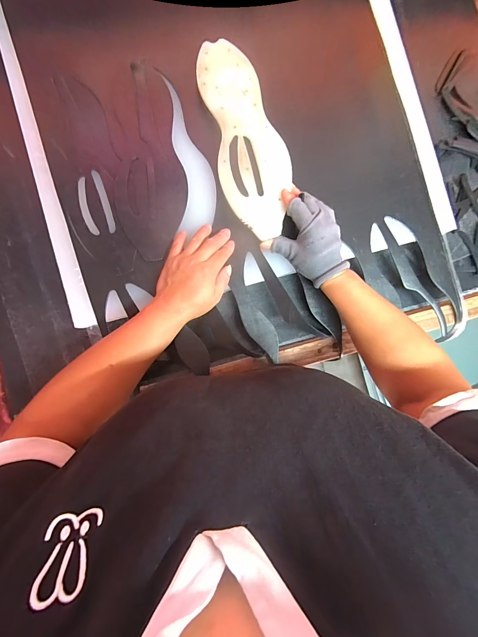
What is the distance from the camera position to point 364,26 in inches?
18.57

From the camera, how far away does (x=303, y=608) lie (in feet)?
0.419

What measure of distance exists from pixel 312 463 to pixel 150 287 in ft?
1.004

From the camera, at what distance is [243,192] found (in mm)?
405

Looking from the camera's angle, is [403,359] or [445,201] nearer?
[403,359]

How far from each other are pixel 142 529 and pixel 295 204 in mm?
374

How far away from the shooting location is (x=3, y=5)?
395mm

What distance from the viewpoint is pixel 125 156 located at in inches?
15.95

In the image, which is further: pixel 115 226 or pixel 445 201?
pixel 445 201

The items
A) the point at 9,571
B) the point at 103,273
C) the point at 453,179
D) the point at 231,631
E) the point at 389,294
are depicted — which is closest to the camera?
the point at 231,631

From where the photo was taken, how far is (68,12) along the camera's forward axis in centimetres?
41.2

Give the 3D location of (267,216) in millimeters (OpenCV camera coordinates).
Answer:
(39, -140, 405)

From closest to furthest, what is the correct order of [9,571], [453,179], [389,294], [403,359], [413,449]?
[9,571] → [413,449] → [403,359] → [389,294] → [453,179]

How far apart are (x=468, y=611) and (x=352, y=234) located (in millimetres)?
417

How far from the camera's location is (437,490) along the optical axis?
0.546 ft

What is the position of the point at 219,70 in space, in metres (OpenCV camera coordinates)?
(-0.028, -0.343, 0.405)

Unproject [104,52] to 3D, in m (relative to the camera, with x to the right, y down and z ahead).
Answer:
(-0.186, -0.369, 0.406)

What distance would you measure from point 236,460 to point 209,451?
18 millimetres

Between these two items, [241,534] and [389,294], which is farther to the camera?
[389,294]

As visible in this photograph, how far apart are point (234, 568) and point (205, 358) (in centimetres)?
27.9

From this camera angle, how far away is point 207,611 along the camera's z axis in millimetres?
132

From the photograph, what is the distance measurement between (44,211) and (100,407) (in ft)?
0.913

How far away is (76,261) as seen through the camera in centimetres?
39.3
